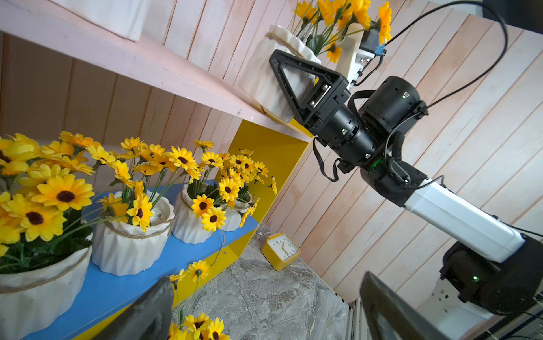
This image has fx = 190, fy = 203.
**Question:** Where does the blue board at pixel column 108, row 293 sit relative to the end effector, in its frame, along all three axes?
**Answer:** 19.7 centimetres to the left, then 14.2 centimetres down, then 8.6 centimetres forward

